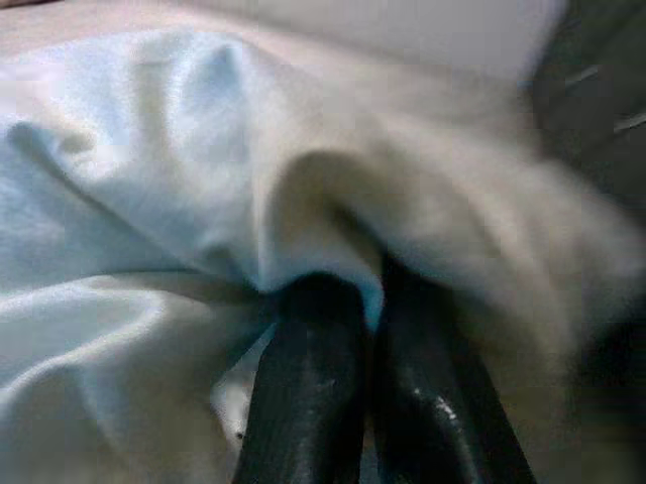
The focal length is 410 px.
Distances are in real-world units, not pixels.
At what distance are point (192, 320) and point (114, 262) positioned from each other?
0.022m

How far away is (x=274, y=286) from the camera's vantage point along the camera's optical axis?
0.069 m

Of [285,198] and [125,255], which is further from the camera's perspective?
[125,255]

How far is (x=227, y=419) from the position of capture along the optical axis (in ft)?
0.244

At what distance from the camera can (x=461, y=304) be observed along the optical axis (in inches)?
2.91

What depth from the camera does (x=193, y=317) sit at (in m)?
0.077

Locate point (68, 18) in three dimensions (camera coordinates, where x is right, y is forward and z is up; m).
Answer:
(-0.555, 0.891, 0.480)

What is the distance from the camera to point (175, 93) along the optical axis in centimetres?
8.6

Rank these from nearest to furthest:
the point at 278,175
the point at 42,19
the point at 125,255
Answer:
1. the point at 278,175
2. the point at 125,255
3. the point at 42,19

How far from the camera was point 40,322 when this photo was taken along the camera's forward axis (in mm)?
79

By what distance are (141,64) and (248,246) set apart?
0.180 ft

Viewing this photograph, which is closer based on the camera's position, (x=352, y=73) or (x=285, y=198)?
(x=285, y=198)

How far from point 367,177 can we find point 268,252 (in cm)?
2.0

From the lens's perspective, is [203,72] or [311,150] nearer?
[311,150]

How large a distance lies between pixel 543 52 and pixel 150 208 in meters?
1.068

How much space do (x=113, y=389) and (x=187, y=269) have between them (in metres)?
0.025

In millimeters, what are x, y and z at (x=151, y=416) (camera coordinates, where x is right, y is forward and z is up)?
(-30, 72, -31)

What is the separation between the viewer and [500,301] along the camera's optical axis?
0.241 feet

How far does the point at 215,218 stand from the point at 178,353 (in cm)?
2.6

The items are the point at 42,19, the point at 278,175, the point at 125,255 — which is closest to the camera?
the point at 278,175

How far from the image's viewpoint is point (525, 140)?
0.842m

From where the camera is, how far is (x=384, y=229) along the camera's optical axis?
70 mm

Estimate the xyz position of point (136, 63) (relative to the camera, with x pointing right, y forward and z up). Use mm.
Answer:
(-43, 94, 40)
